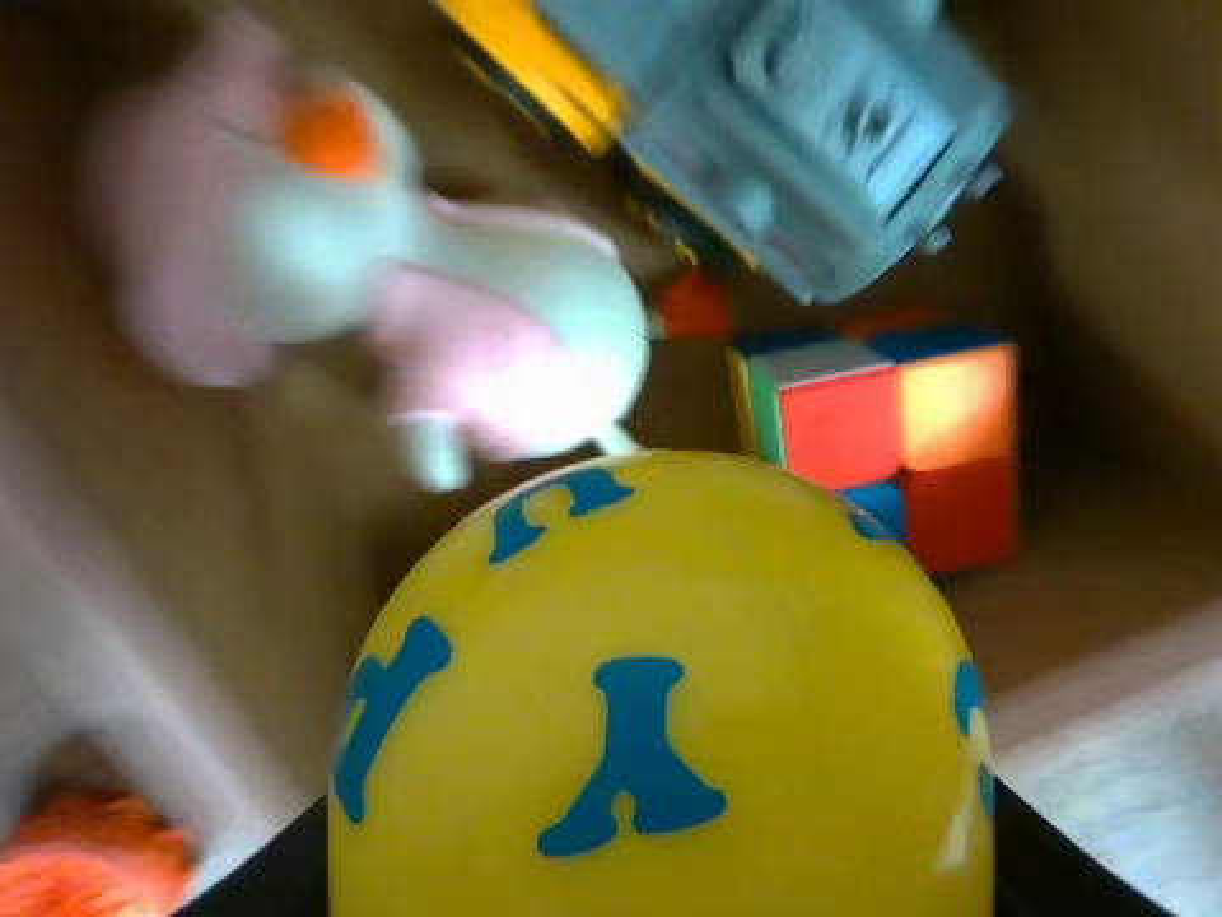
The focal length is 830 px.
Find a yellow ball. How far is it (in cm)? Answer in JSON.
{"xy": [663, 729], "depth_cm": 5.6}
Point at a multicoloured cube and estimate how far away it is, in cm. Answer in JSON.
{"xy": [879, 411], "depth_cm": 16.7}
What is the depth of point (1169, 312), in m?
0.158
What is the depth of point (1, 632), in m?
0.214
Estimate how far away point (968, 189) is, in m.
0.139
